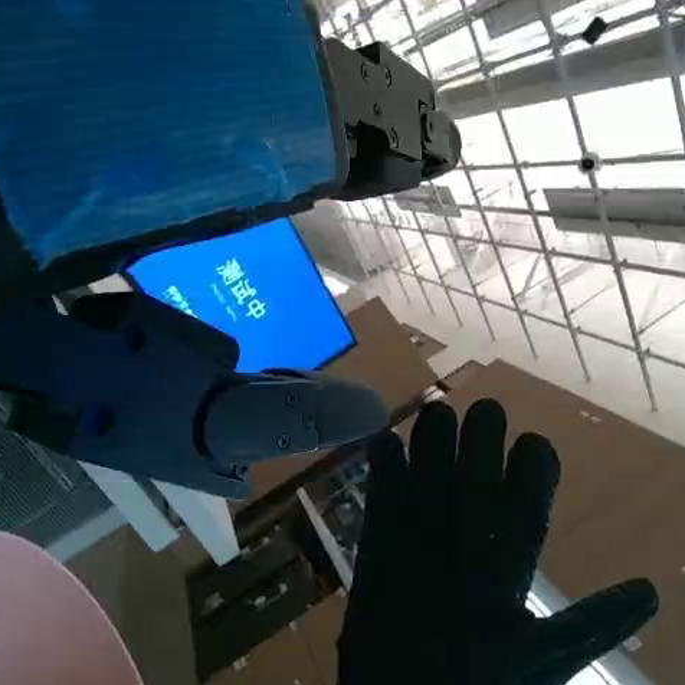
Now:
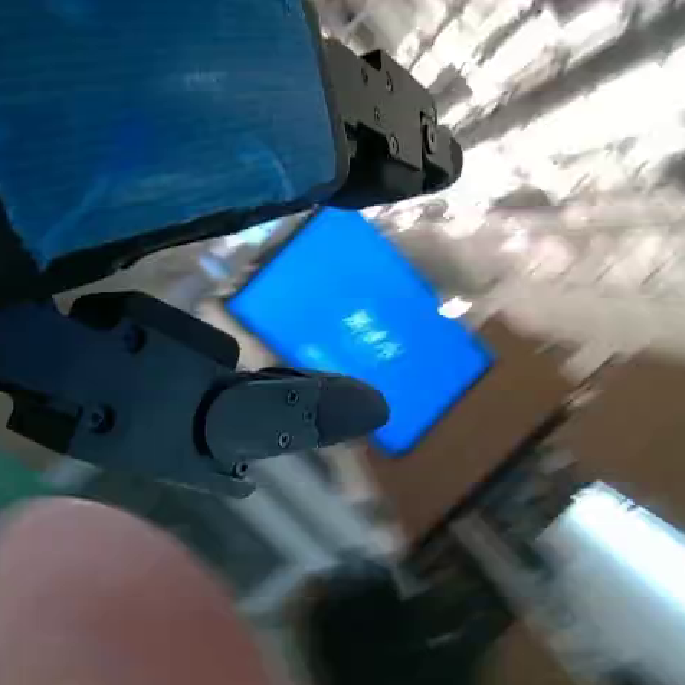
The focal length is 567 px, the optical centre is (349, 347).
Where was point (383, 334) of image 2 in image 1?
[254, 291]
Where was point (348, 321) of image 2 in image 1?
[221, 270]
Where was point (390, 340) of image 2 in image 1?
[260, 298]
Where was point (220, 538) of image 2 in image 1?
[38, 474]
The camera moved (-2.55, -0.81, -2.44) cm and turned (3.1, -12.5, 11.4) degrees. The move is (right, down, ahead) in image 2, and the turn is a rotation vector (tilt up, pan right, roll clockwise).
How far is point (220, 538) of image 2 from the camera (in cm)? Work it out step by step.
Same point in image 1: (38, 474)
Lens distortion: small
Without the rotation = (38, 474) rotated by (-3.1, 12.5, -11.4) degrees = (211, 538)
Shift in x = 211 - 220 = -9 px, too small to triangulate
Depth ≈ 153.2 cm
